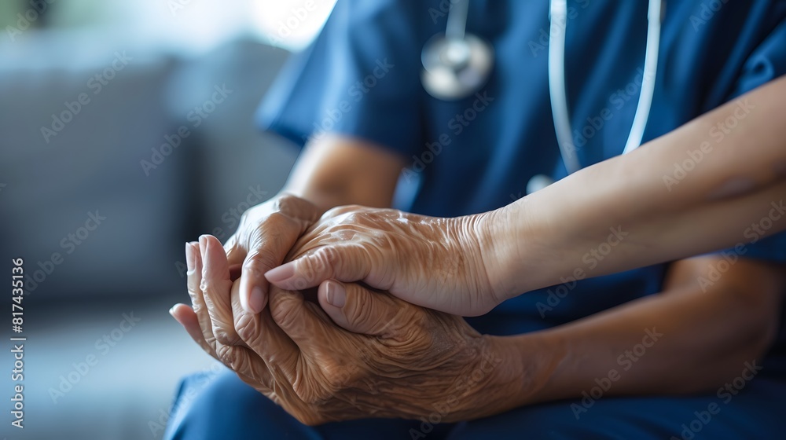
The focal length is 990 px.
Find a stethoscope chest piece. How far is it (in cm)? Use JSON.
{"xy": [456, 66], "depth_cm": 58.1}
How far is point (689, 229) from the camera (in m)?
0.459
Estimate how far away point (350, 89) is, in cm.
61.1
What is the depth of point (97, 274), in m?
0.843
